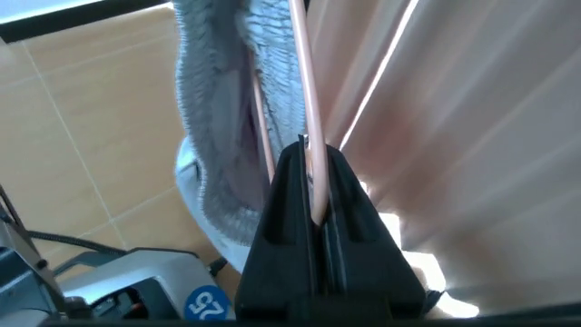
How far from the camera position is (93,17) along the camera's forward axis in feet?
4.65

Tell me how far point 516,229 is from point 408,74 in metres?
0.45

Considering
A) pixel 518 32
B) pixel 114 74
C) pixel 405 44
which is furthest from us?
pixel 114 74

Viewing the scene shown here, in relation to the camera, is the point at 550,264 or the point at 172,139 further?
the point at 172,139

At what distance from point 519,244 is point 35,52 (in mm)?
1930

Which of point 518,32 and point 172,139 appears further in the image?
point 172,139

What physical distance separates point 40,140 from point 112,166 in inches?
12.19

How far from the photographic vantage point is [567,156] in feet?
1.70

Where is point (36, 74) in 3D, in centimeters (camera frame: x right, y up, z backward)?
(-109.0, 39.7, -125.8)

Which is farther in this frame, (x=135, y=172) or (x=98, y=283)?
(x=135, y=172)

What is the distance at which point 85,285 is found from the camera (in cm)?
67.4

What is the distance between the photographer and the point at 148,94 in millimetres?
1251

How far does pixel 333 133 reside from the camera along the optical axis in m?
1.06

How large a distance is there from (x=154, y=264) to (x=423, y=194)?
755 millimetres

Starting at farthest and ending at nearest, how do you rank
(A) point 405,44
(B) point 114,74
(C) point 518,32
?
(B) point 114,74 → (A) point 405,44 → (C) point 518,32

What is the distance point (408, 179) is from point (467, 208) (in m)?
0.17

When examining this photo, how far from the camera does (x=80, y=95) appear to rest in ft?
4.03

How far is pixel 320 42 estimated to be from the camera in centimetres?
84.1

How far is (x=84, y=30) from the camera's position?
138.1 centimetres

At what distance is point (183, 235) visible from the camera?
1.01 m

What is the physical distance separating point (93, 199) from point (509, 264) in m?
1.30

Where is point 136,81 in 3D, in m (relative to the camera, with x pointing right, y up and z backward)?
(-0.665, 0.368, -1.277)

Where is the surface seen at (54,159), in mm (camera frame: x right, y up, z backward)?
(-878, 24, -1094)
